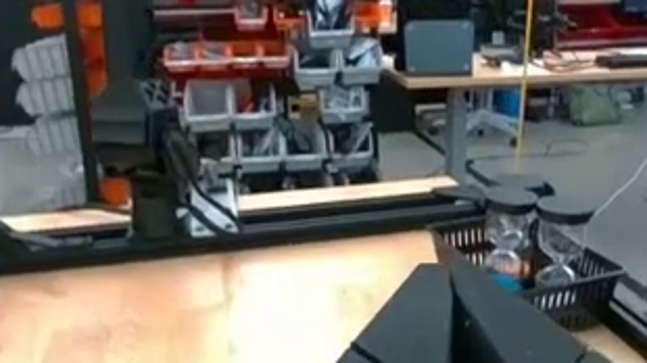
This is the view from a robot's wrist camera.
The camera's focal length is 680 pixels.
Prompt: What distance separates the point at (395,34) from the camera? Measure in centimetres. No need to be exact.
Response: 247 cm

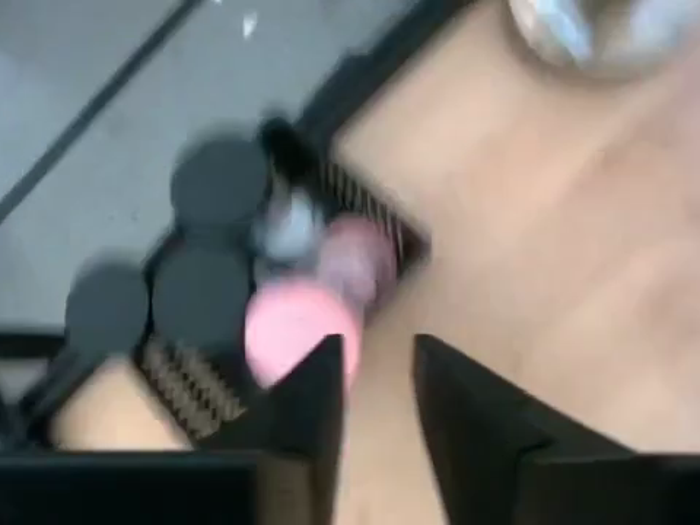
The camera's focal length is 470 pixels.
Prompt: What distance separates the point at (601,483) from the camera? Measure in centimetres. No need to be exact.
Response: 4 cm

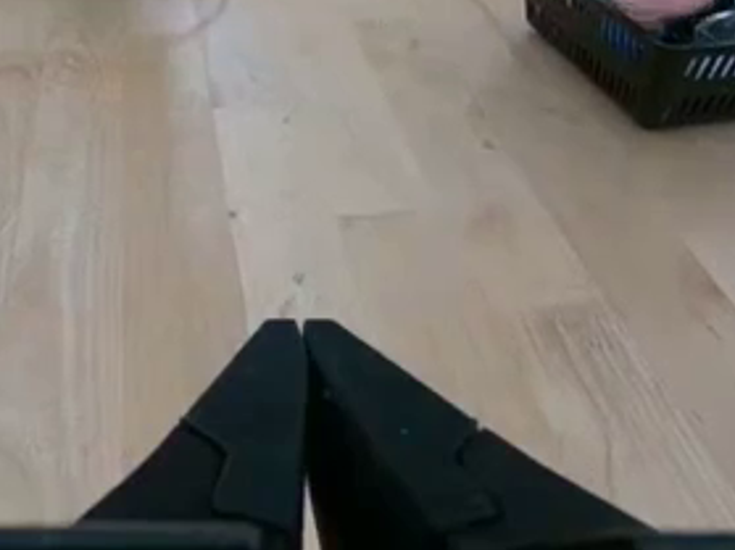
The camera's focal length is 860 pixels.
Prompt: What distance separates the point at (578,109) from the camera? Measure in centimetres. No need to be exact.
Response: 47 cm

